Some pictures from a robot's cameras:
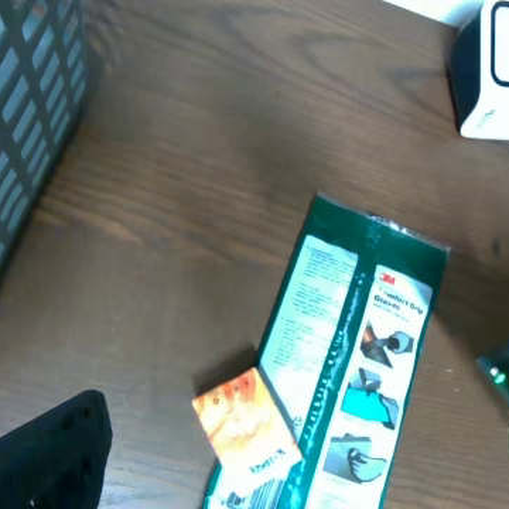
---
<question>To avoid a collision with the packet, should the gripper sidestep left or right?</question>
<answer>left</answer>
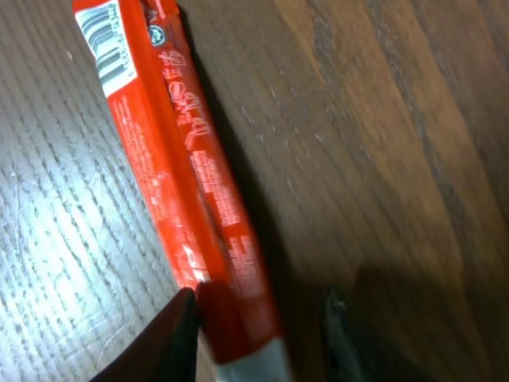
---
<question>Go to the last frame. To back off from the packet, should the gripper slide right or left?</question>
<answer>right</answer>
